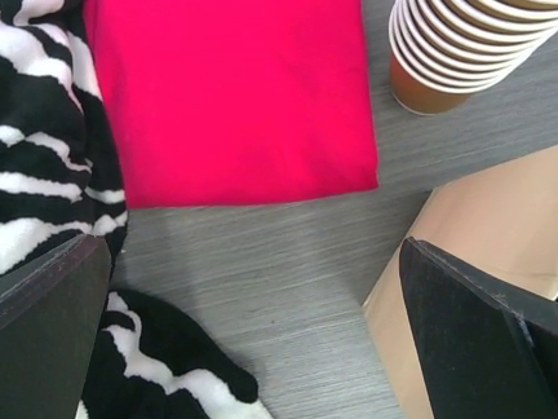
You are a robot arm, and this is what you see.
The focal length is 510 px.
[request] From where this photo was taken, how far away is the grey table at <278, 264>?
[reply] 40.8cm
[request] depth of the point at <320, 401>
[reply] 39.1cm
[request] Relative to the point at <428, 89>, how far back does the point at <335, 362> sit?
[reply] 5.6cm
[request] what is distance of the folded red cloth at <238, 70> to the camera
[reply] 40.6cm
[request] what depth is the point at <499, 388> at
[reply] 9.2cm
